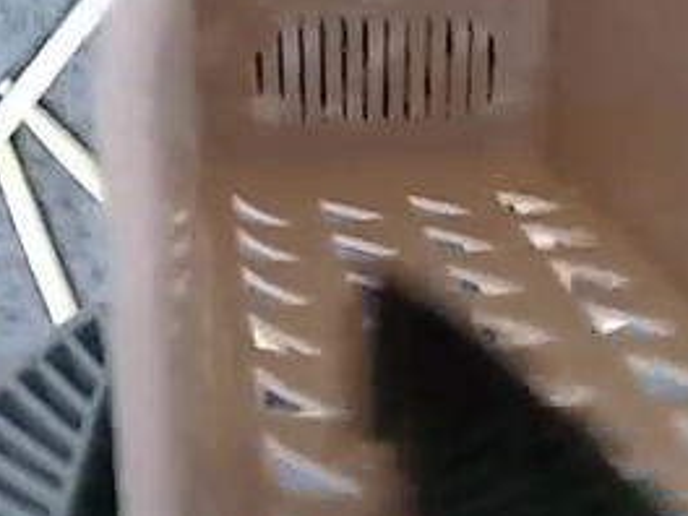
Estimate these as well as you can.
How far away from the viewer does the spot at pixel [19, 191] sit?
239 millimetres.

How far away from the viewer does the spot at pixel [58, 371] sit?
110 millimetres.

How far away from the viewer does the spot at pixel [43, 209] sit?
242 millimetres.

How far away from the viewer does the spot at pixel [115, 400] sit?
104 millimetres.

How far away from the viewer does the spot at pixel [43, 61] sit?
236 millimetres.

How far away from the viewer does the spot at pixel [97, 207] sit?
243 millimetres.

